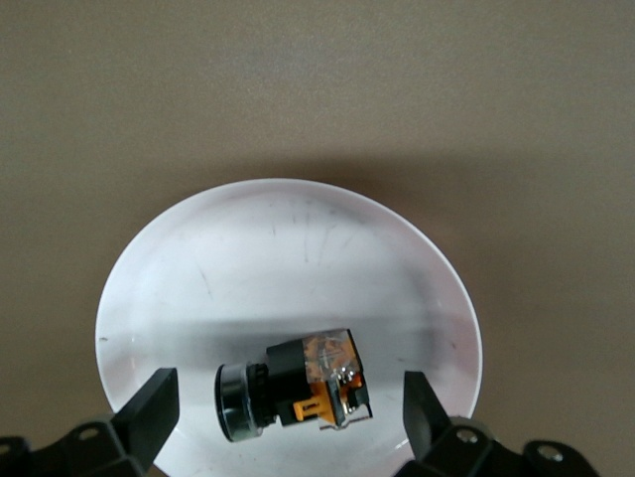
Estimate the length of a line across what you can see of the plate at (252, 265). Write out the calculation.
Actual span ≈ 18.0 cm
Opposite edges: (96, 327), (477, 327)
Span in pixels = 477 - 96 = 381 px
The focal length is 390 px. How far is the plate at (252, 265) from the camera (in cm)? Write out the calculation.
Depth = focal length · actual span / span in pixels = 390 · 18.0 / 381 = 18.4 cm
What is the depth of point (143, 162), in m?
0.18
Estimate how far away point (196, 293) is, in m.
0.20
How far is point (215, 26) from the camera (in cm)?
16.3
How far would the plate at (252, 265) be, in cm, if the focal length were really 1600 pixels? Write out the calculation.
Depth = focal length · actual span / span in pixels = 1600 · 18.0 / 381 = 75.6 cm
